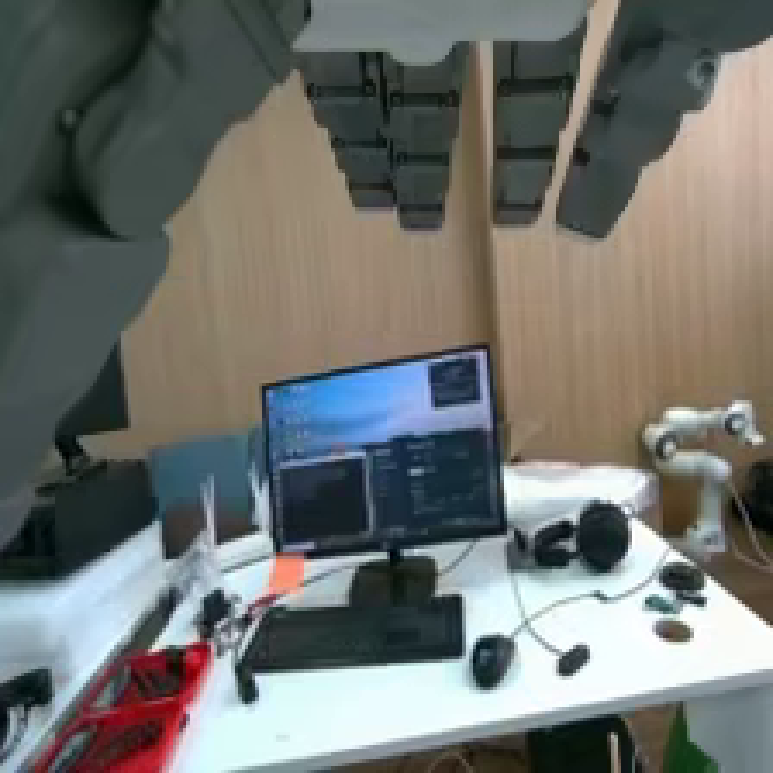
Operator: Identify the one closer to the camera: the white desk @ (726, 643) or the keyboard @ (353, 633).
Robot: The white desk sits closer.
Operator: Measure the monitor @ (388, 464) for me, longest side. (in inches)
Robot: Probably 21.3 inches.
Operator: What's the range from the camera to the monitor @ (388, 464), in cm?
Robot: The depth is 108.1 centimeters.
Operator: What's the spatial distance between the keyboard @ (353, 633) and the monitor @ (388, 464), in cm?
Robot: Roughly 28.4 centimeters in a straight line.
